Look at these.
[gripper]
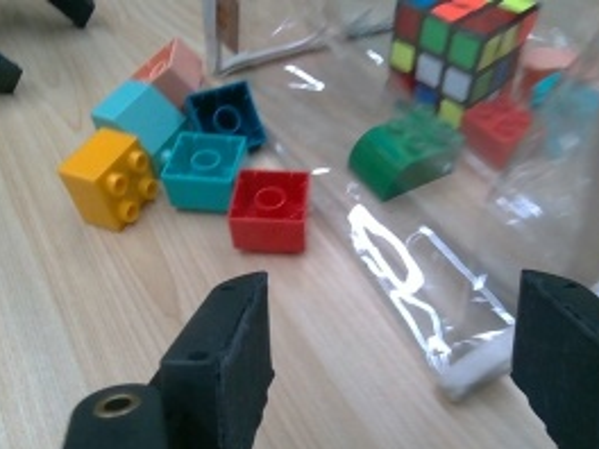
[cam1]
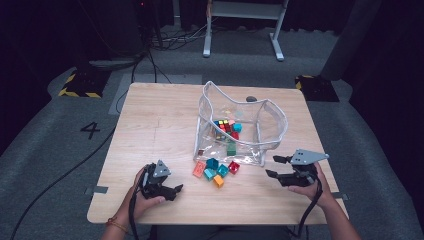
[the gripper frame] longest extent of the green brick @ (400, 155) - 51 millimeters.
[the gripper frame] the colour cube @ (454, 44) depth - 244 millimeters.
